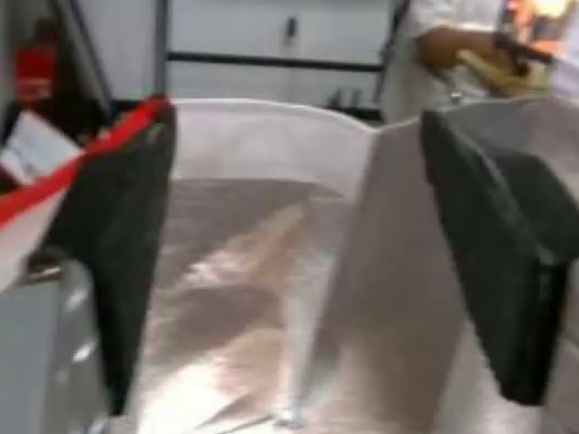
> Tell me the distance from the viewpoint to the spot at pixel [13, 167]. I need it in cm. Use a full sentence.
The camera depth at the spot at pixel [13, 167] is 156 cm.
> Tell me the distance from the viewpoint to the spot at pixel [456, 83]. I need it in cm. Use a full sentence.
The camera depth at the spot at pixel [456, 83] is 167 cm.
> Tell me the distance from the viewpoint to the spot at pixel [351, 47]. I need it in cm. Use a full sentence.
The camera depth at the spot at pixel [351, 47] is 318 cm.
> Tell me the distance from the viewpoint to the spot at pixel [268, 35]. I need it in cm. Use a full sentence.
The camera depth at the spot at pixel [268, 35] is 301 cm.
